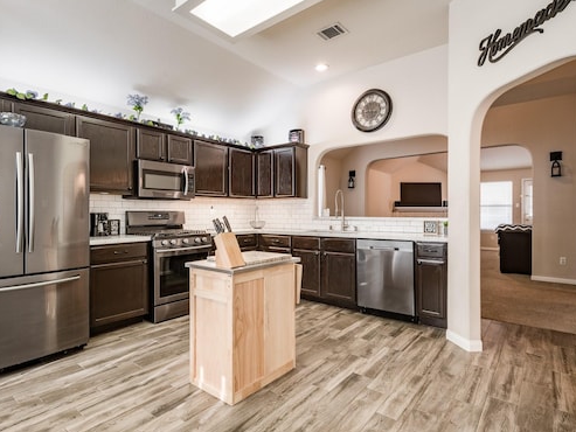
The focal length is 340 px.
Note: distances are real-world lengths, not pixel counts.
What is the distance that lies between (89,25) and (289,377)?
11.9 ft

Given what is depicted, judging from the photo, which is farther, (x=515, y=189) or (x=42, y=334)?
(x=515, y=189)

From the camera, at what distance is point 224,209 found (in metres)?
5.46

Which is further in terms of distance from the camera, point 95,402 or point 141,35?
point 141,35

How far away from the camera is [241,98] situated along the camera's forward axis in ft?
16.4

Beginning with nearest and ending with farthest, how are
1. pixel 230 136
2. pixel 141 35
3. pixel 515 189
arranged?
pixel 141 35
pixel 230 136
pixel 515 189

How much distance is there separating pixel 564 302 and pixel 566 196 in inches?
84.5

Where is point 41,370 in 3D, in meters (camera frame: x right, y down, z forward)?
(-1.94, 1.21, 2.63)

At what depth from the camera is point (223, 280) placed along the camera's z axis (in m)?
2.19

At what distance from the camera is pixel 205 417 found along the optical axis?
6.80 ft

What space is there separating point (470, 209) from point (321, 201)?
245 centimetres

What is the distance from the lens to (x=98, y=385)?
7.92 ft

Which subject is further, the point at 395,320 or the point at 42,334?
the point at 395,320

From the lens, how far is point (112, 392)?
2.33 metres

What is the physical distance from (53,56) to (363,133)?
374cm

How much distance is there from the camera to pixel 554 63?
8.26ft

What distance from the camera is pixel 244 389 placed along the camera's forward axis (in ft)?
7.49

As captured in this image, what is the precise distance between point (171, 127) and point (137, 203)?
1.08 metres

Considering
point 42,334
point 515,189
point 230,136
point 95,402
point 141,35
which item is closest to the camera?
point 95,402

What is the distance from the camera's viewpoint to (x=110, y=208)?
4028 mm

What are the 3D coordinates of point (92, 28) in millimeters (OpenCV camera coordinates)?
(-1897, -1823, 3141)

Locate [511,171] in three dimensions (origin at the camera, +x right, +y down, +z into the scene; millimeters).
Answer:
(6789, -1395, 10626)

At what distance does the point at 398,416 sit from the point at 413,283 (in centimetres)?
184
